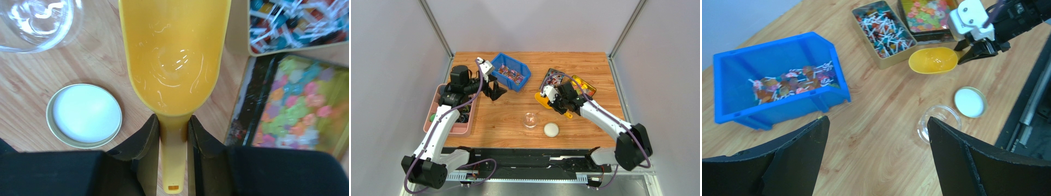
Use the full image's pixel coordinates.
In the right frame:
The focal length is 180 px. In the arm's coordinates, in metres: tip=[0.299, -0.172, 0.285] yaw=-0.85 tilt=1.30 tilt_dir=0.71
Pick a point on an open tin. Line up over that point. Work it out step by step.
Open tin: pixel (894, 57)
Where the gripper would land: (876, 158)
Offset right in the image ≈ 0.044 m
Offset up in the image ≈ 0.246 m
Image right, in the arm's axes = (cos(yaw), sin(yaw)) = (cos(-0.85), sin(-0.85)) = (0.660, -0.751)
Image up, in the arm's axes = (-sin(yaw), cos(yaw)) = (0.751, 0.660)
Move = offset right × image right + offset up × image up = 0.044 × (0.660, -0.751) + 0.246 × (0.751, 0.660) = (0.214, 0.129) m
New position = tip + move = (0.299, -0.172) + (0.214, 0.129) = (0.513, -0.043) m
Length of the move = √(0.214² + 0.129²) = 0.250 m
Lined up already (within 0.02 m)? 0.250 ≥ 0.02, so no
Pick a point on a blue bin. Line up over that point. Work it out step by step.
Blue bin: pixel (776, 45)
Where the gripper would land: (876, 158)
Offset right in the image ≈ -0.219 m
Offset up in the image ≈ 0.216 m
Image right, in the arm's axes = (cos(yaw), sin(yaw)) = (cos(-0.85), sin(-0.85)) = (0.660, -0.751)
Image up, in the arm's axes = (-sin(yaw), cos(yaw)) = (0.751, 0.660)
Move = offset right × image right + offset up × image up = -0.219 × (0.660, -0.751) + 0.216 × (0.751, 0.660) = (0.018, 0.307) m
New position = tip + move = (0.299, -0.172) + (0.018, 0.307) = (0.317, 0.135) m
Length of the move = √(0.018² + 0.307²) = 0.308 m
Lined up already (within 0.02 m)? 0.308 ≥ 0.02, so no
